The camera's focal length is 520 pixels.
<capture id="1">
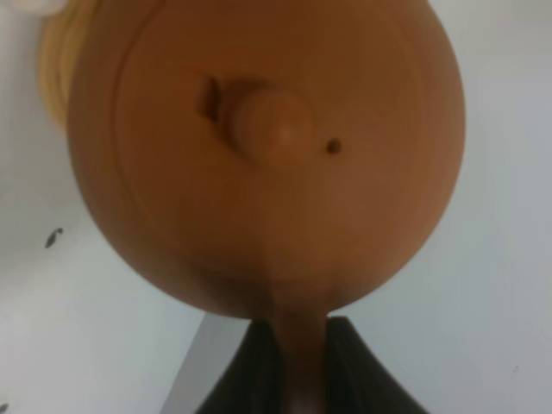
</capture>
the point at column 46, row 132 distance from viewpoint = 0.182 metres
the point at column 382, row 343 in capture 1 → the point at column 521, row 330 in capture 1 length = 0.099 metres
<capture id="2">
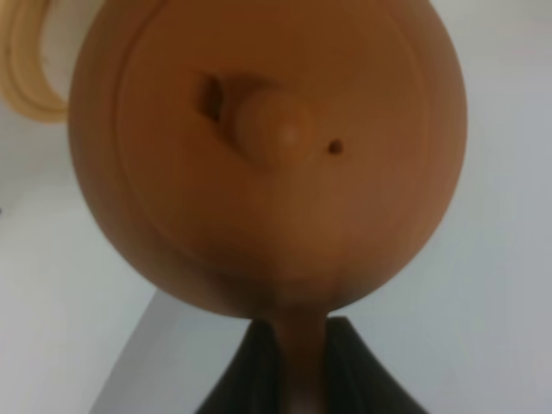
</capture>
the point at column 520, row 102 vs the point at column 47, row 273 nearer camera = The point at column 47, row 273
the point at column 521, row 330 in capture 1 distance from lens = 0.384 metres
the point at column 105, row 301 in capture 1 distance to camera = 0.278 metres
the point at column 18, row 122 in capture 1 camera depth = 0.169 metres
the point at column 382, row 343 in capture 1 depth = 0.402 metres
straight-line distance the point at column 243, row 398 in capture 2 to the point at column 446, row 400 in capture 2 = 0.367 metres
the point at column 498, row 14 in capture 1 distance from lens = 0.336 metres
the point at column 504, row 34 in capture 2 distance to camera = 0.348 metres
